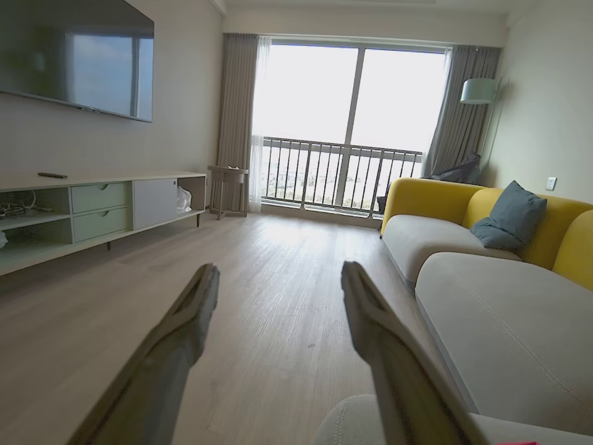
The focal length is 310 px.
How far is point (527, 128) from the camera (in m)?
2.041
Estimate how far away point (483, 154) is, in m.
2.744
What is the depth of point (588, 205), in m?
1.244
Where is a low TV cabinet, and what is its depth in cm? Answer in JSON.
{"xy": [37, 217], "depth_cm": 132.7}
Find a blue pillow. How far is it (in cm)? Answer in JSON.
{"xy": [506, 217], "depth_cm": 148.8}
